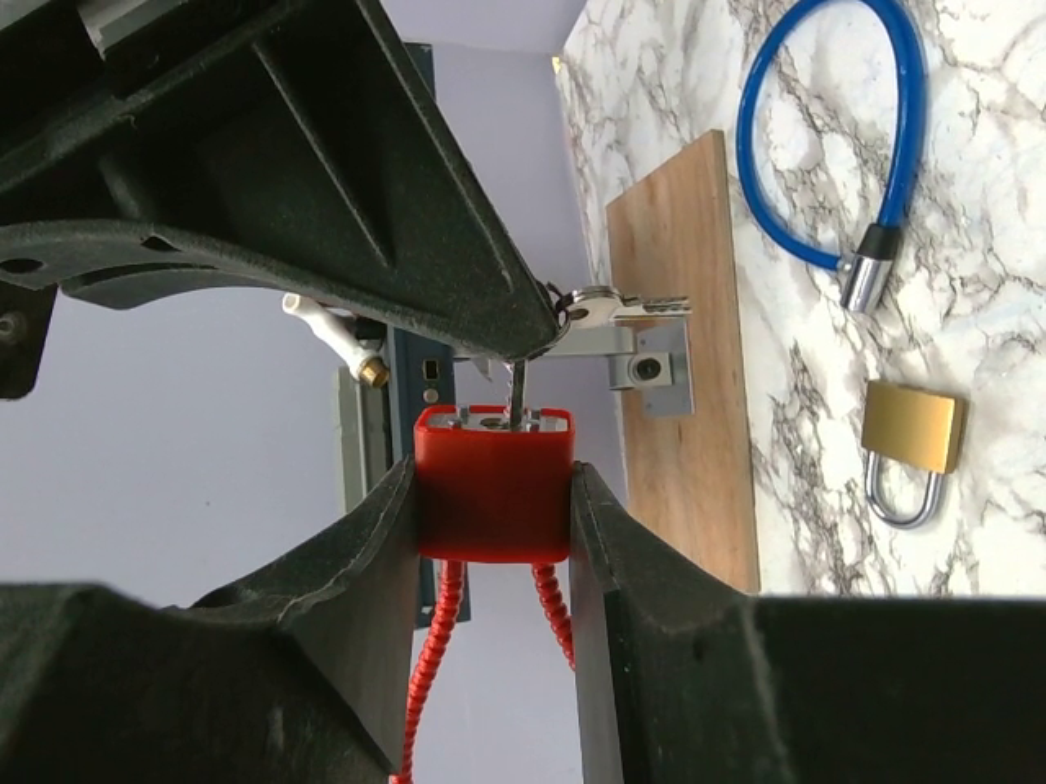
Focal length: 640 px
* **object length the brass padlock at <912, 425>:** 10.0 centimeters
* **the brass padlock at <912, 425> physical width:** 5.8 centimeters
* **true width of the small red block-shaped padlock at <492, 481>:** 3.1 centimeters
